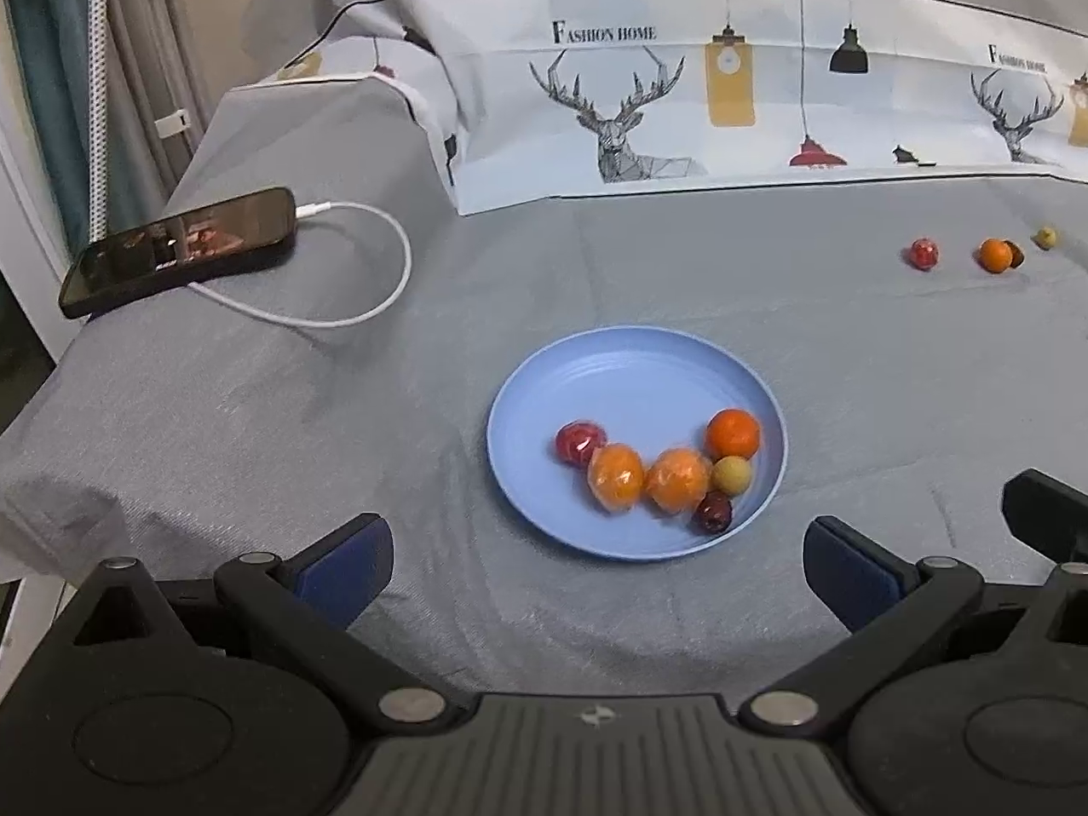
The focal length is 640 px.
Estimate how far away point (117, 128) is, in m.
0.660
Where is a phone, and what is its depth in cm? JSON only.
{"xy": [249, 231], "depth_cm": 33.3}
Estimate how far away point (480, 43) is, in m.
0.661
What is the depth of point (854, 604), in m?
0.111
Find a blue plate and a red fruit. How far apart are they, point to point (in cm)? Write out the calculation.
Blue plate: pixel (652, 385), depth ≈ 47.0 cm
Red fruit: pixel (580, 439), depth ≈ 41.0 cm
Difference in the image plane ≈ 6.1 cm
Depth difference = 47.0 − 41.0 = 6.0 cm
Total distance = √(difference in the image plane² + depth difference²) = √(6.1² + 6.0²) = 8.6 cm
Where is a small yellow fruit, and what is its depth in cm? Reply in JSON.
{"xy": [732, 474], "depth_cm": 39.6}
